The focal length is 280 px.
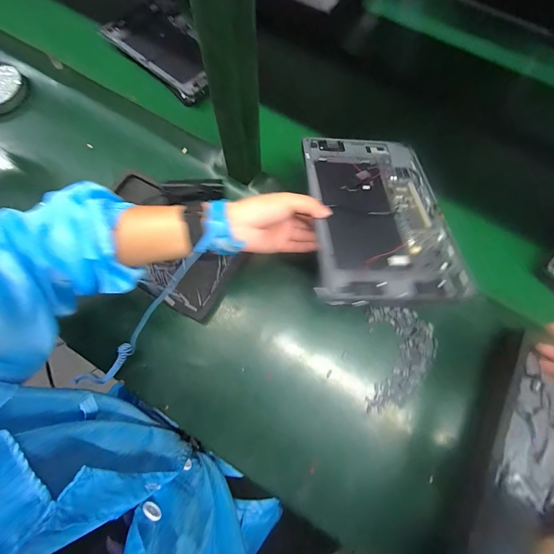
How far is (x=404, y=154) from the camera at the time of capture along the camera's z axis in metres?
0.417

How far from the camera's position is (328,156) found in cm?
39.9

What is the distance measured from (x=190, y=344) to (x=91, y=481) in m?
0.209

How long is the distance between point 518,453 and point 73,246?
559mm

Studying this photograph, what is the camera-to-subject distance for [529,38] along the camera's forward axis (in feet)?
2.018

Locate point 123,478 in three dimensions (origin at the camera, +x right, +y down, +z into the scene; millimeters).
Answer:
(-131, 172, 243)

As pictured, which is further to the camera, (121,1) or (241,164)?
(121,1)

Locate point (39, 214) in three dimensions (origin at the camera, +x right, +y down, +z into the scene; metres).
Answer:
(-0.229, -0.061, 0.274)

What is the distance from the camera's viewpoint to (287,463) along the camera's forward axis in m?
0.367

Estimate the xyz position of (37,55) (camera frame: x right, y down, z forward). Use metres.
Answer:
(-0.467, -0.430, 0.554)

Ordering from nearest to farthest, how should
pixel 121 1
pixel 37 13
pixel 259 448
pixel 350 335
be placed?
pixel 259 448, pixel 350 335, pixel 37 13, pixel 121 1

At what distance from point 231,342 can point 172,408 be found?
115mm

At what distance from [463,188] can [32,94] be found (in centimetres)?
86.4

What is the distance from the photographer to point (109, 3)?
0.767 meters

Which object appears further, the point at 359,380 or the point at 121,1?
the point at 121,1

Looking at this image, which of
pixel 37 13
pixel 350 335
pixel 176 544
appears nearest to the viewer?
pixel 176 544

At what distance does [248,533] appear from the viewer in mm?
435

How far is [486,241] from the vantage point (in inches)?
18.31

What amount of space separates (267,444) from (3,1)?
1104 mm

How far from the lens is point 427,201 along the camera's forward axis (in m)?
0.374

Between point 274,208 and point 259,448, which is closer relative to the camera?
point 274,208

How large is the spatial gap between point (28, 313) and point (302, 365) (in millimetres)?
313

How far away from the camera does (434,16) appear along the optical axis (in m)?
0.660
